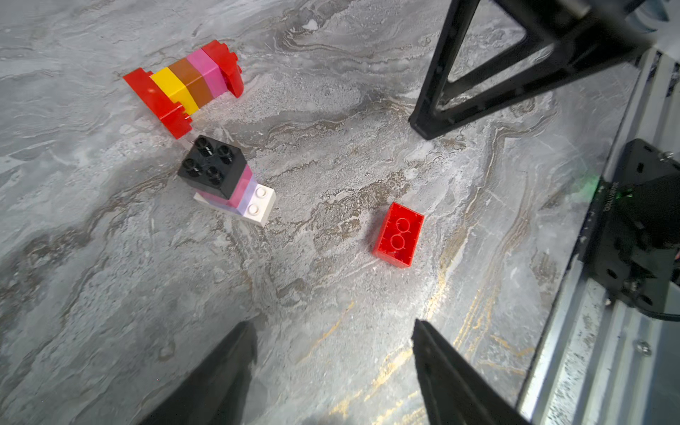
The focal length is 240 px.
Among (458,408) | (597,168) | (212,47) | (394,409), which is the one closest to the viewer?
(458,408)

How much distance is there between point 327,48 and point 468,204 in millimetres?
247

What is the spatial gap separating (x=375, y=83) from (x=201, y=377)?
30.5 cm

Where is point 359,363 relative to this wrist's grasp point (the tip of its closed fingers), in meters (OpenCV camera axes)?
(0.021, 0.076, 0.103)

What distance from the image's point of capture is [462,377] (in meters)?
0.066

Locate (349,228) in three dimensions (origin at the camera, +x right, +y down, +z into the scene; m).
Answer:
(0.015, 0.025, 0.233)

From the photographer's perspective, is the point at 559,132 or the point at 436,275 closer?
the point at 436,275

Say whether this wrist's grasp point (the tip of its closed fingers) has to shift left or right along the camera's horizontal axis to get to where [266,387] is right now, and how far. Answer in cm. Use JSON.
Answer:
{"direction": "left", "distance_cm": 5.4}

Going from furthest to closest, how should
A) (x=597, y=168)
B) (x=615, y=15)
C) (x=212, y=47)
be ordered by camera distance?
1. (x=597, y=168)
2. (x=212, y=47)
3. (x=615, y=15)

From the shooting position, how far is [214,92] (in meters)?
0.260

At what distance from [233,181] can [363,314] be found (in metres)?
0.150

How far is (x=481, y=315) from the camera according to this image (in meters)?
0.220

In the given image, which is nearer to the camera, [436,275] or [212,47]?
[436,275]

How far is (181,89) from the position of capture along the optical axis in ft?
0.755

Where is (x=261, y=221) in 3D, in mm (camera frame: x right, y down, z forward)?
(-65, 16, 211)

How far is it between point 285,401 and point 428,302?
0.465 ft

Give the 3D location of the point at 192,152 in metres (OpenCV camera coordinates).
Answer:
(-0.097, -0.032, 0.163)

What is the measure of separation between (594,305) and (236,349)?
0.331m

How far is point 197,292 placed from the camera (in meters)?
0.202

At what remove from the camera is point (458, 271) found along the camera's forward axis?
0.758 feet

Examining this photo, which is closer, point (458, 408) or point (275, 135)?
point (458, 408)

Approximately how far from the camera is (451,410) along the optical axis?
0.071 m

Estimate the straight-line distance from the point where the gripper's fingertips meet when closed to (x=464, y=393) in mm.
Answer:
48

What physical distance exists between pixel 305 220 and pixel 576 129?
0.364 meters

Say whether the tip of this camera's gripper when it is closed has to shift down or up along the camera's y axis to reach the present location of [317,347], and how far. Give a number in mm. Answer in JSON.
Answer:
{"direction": "down", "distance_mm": 64}

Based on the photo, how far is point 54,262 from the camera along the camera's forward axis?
0.199m

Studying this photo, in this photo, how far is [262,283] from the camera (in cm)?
21.0
